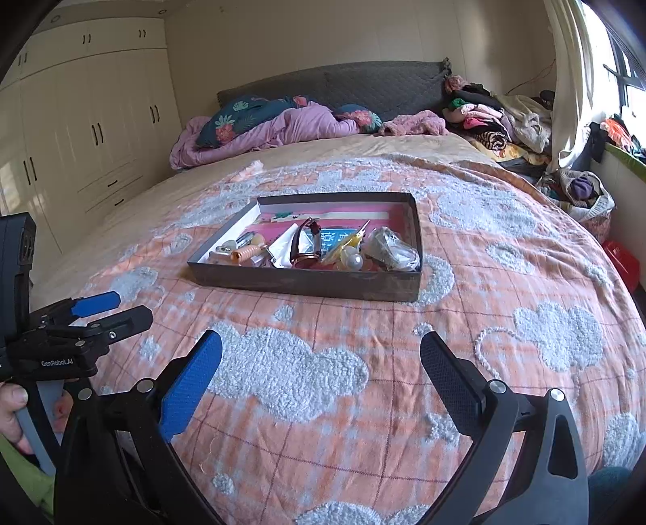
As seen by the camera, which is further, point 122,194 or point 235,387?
point 122,194

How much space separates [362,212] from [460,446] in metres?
0.380

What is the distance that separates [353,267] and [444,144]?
105.9cm

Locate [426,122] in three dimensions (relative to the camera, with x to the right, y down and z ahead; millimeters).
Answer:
(630, -854, 1205)

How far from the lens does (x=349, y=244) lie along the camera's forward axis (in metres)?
0.298

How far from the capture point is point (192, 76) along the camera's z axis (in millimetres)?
1886

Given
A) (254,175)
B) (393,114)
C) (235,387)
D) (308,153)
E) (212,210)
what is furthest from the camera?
(393,114)

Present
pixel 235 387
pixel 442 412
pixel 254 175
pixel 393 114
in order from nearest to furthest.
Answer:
1. pixel 442 412
2. pixel 235 387
3. pixel 254 175
4. pixel 393 114

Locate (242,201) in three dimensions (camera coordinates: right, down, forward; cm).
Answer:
(-19.0, -15.5, 56.6)

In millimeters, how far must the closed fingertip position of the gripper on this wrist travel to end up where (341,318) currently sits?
121

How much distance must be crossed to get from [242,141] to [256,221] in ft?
4.066

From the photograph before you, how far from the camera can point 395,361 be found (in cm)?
19.8

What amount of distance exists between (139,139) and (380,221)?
8.739 feet

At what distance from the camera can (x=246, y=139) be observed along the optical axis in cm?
140.4

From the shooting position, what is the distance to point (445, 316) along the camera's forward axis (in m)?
0.220

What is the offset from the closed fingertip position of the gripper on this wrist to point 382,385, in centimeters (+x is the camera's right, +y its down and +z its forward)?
(4.9, 6.2, 5.4)

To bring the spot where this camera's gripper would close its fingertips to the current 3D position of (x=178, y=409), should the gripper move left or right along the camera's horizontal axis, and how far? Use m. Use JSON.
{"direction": "left", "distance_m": 0.048}

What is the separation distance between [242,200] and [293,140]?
1.053 meters

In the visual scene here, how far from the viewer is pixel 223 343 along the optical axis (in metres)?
0.239

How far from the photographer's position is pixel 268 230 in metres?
0.426

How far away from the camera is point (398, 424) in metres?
0.152

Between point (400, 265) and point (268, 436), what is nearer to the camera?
point (268, 436)

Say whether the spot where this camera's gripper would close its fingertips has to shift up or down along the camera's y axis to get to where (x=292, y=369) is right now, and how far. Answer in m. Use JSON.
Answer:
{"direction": "down", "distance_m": 0.058}

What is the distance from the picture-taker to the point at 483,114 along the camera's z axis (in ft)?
3.568

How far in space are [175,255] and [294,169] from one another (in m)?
0.515

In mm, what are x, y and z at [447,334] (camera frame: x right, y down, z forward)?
(118, 64, 204)

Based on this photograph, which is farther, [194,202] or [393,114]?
[393,114]
